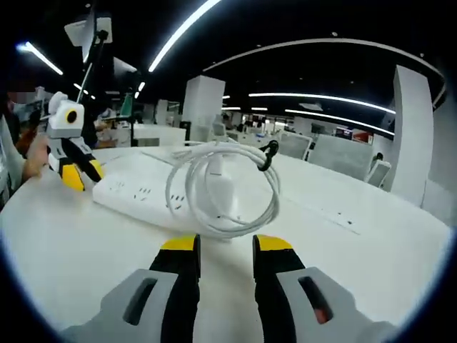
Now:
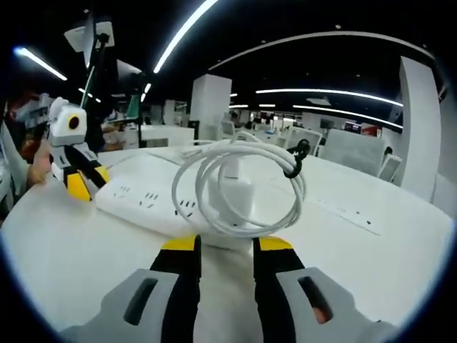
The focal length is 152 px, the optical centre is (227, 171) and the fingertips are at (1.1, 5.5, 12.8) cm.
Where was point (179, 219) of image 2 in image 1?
[169, 212]
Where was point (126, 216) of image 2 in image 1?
[121, 209]
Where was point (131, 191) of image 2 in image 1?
[126, 186]
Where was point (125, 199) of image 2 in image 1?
[120, 193]
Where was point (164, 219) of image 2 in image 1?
[157, 211]
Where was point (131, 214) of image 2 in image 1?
[125, 206]
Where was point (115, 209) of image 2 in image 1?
[110, 202]
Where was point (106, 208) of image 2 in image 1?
[101, 201]
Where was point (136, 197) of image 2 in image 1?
[130, 191]
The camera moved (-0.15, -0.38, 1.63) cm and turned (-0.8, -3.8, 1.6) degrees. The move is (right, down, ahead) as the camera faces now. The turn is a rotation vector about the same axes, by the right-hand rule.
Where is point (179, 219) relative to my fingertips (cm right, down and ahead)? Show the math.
In image 1: (169, 212)
Lens distortion: small
With the camera's turn undone = (169, 212) rotated by (0.8, 3.8, -1.6) degrees = (182, 210)
Disparity in y = 210 − 219 = -9 px, too small to triangulate
Depth ≈ 15.0 cm
Right of the camera ≈ -5.1 cm
Down from the camera ≈ 5.2 cm
Offset = (right, down, depth) − fingertips = (-5.1, 5.2, 15.0) − (1.1, 5.5, 12.8) = (-6.2, -0.3, 2.2) cm
If I closed now, would that point be between the fingertips? no
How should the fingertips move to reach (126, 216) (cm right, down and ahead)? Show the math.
In image 1: (121, 209)
Lens distortion: too large to triangulate
Depth ≈ 14.5 cm
Right of the camera ≈ -12.0 cm
Down from the camera ≈ 5.4 cm
Offset = (right, down, depth) − fingertips = (-12.0, 5.4, 14.5) − (1.1, 5.5, 12.8) = (-13.1, -0.1, 1.7) cm
If I closed now, would that point be between the fingertips? no
